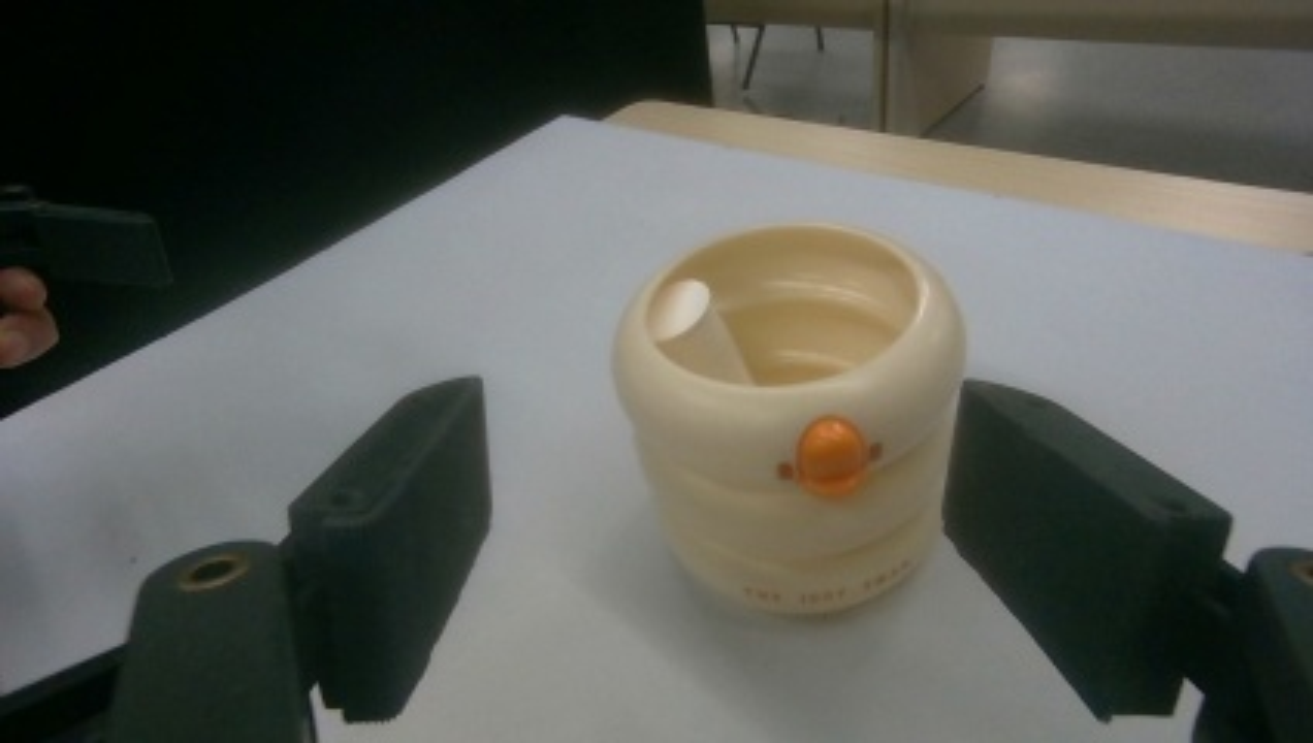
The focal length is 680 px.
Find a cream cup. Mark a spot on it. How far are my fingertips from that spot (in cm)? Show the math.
Where the fingertips would meet: pixel (708, 410), depth: about 11.2 cm
Cream cup: pixel (791, 357), depth: about 26.1 cm
Forward = object depth - fingertip depth = 26.1 - 11.2 = 14.9 cm
Right of the fingertips: about 4.4 cm
Down from the fingertips: about -1.2 cm
Straight-line distance = sqrt(forward^2 + right^2 + down^2) = sqrt(14.9^2 + 4.4^2 + (-1.2)^2) = 15.6 cm
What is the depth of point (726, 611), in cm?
23.5
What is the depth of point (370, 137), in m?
0.838
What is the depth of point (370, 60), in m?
0.816
